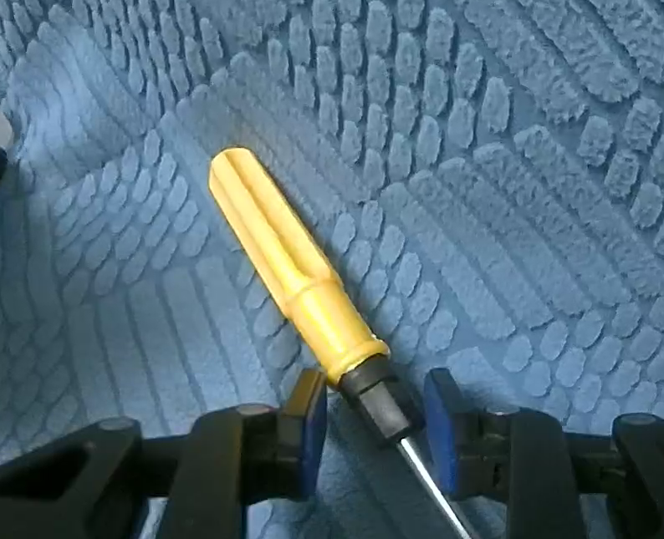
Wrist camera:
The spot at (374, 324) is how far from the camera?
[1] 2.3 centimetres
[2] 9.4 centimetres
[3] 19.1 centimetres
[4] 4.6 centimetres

[3] 19.1 centimetres

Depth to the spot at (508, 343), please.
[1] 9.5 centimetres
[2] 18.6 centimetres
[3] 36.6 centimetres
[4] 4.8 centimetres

[2] 18.6 centimetres

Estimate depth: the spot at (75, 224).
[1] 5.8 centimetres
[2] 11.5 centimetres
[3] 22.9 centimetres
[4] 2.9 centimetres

[3] 22.9 centimetres

